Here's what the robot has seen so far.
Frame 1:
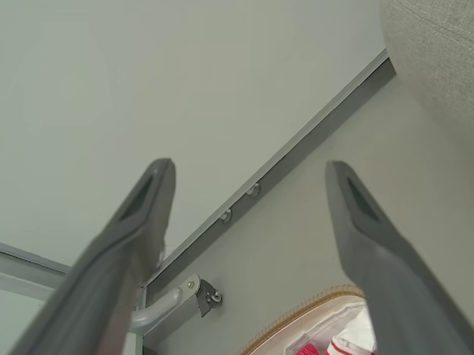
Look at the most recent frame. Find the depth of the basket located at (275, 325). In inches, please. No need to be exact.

approximately 19 inches

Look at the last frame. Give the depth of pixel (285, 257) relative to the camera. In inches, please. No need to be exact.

approximately 29 inches

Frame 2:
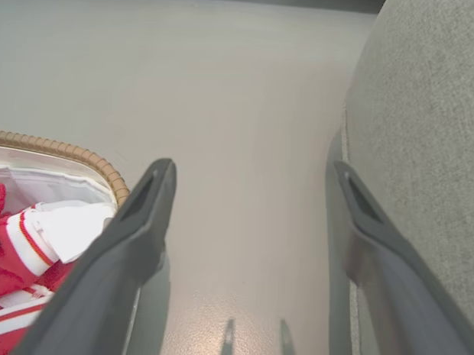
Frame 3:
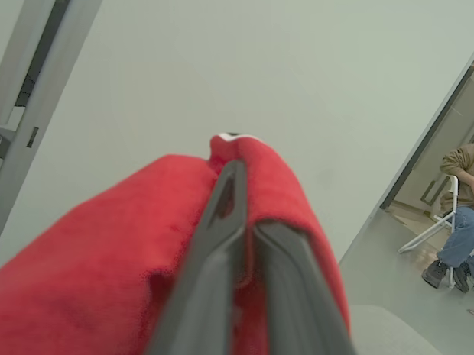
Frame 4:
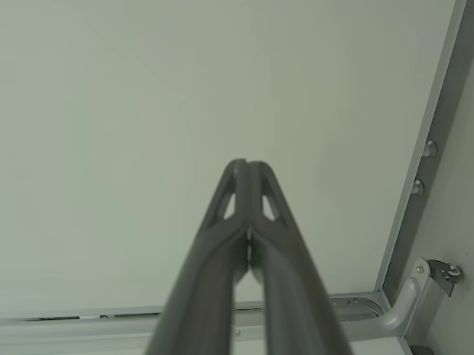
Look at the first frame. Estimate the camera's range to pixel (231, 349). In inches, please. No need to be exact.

approximately 29 inches

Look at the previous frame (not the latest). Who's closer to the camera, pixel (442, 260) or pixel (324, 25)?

pixel (324, 25)

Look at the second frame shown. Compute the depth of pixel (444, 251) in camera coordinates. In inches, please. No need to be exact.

approximately 6 inches

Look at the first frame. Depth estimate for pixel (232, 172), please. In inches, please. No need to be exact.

approximately 31 inches

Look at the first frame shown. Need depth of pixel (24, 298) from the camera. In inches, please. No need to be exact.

approximately 29 inches

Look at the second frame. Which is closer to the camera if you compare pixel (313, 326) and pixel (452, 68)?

pixel (452, 68)

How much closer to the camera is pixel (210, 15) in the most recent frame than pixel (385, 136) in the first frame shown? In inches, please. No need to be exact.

4 inches

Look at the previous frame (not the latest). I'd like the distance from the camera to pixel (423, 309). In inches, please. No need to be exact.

approximately 88 inches

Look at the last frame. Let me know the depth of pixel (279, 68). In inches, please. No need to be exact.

approximately 25 inches

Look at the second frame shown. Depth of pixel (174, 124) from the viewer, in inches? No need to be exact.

approximately 19 inches

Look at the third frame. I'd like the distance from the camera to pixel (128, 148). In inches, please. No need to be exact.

approximately 25 inches

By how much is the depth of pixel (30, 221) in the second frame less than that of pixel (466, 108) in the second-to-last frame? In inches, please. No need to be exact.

122 inches

